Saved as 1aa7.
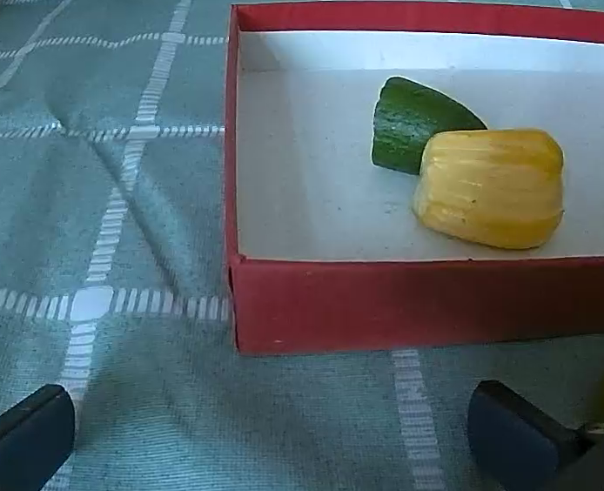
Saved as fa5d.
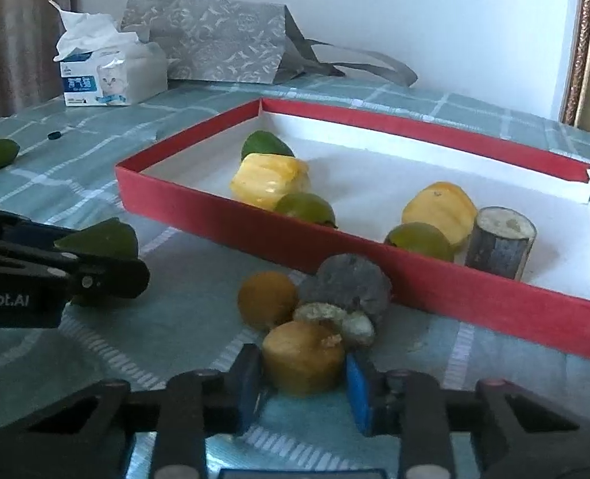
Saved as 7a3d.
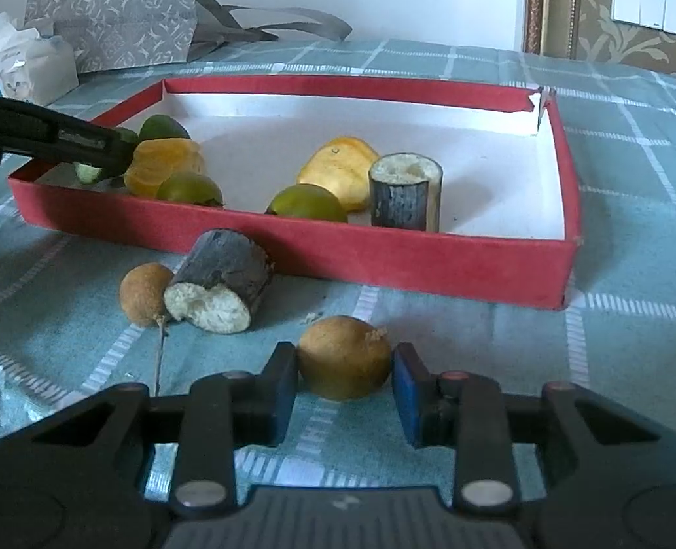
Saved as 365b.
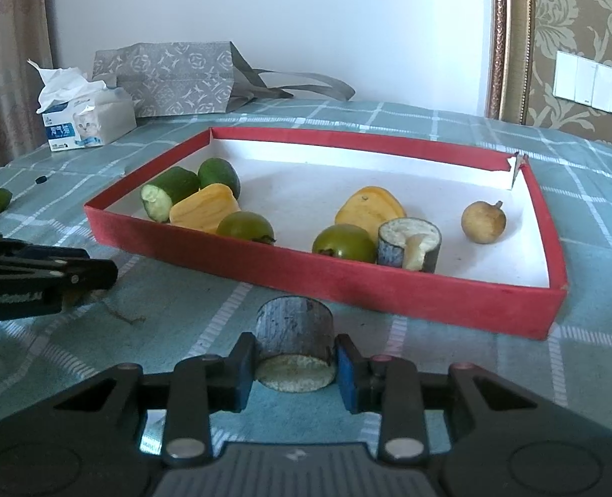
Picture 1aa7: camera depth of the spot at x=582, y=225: 8.7 inches.
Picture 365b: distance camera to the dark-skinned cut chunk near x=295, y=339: 4.8 inches.
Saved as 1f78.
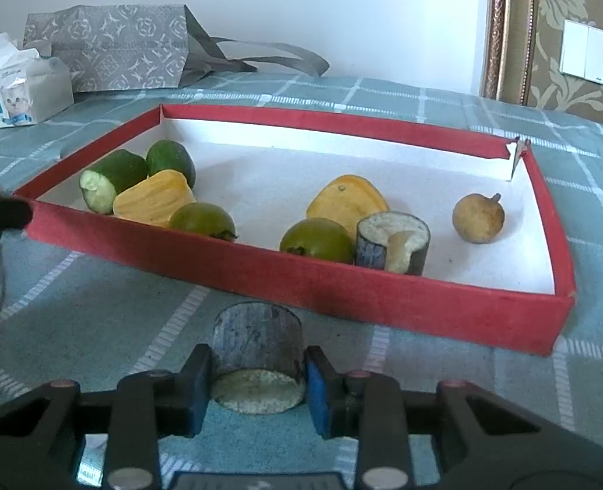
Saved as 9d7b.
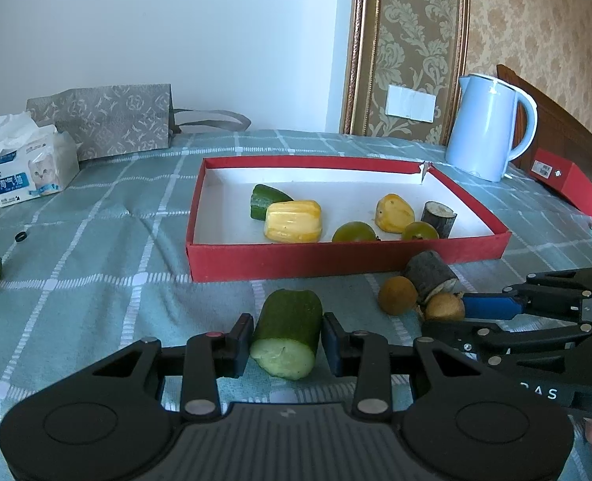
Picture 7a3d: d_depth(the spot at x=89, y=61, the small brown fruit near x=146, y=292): 14.0 inches.
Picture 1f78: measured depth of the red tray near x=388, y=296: 7.2 inches.
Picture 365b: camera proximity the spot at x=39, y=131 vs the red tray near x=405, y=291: The red tray near x=405, y=291.
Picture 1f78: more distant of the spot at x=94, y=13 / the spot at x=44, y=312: The spot at x=94, y=13.
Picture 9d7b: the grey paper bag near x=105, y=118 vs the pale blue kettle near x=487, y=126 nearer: The grey paper bag.
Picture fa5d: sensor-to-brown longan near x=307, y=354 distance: 5.3 inches.
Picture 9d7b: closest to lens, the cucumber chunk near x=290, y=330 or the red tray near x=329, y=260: The cucumber chunk.
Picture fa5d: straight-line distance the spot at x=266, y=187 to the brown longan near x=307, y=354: 5.7 inches.
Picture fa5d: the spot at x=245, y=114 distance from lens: 15.1 inches.
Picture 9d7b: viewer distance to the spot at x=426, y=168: 15.9 inches.
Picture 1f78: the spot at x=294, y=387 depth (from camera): 4.9 inches.
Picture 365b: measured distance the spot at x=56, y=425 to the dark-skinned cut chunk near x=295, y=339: 3.2 inches.
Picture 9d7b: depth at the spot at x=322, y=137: 24.5 inches.
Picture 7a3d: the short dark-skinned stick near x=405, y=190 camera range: 8.4 inches.
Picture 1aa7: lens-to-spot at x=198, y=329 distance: 7.1 inches.
